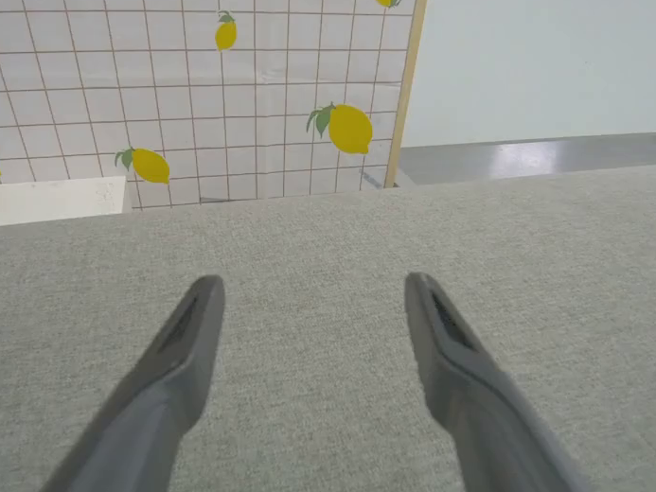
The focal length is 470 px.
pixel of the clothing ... no clothing visible
real distance the point at x=572, y=26 to the white box at x=43, y=202 (centimeters) ... 109.9
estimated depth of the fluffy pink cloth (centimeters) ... no fluffy pink cloth in view
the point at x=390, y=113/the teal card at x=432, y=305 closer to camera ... not in the image
